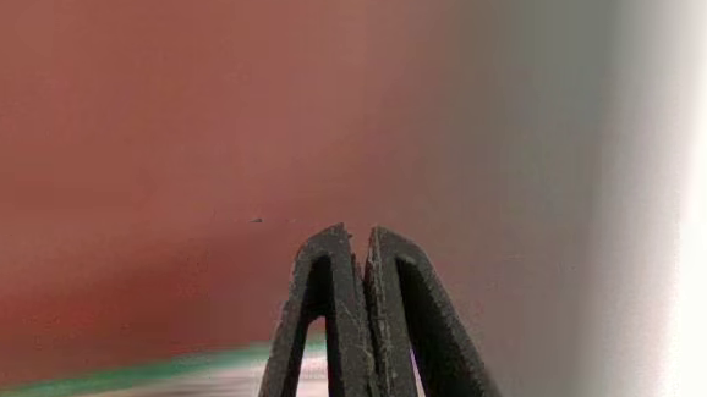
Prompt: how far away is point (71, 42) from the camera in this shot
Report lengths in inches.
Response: Around 12.6 inches.

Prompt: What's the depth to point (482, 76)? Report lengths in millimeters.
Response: Around 367 millimeters.

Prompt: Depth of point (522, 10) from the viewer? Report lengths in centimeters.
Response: Around 38.1 centimeters.

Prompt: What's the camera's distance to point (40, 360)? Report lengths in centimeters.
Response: Around 30.7 centimeters.

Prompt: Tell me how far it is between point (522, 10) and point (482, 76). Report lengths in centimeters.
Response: Around 4.0 centimeters.

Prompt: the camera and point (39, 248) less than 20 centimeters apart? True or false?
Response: False.

